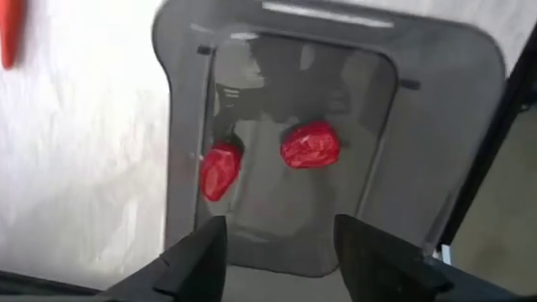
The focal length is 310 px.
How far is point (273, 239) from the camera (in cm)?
24.3
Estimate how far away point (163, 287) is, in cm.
6.0
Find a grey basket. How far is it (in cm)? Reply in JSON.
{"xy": [266, 218], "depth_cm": 23.7}
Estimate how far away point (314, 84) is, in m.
0.201
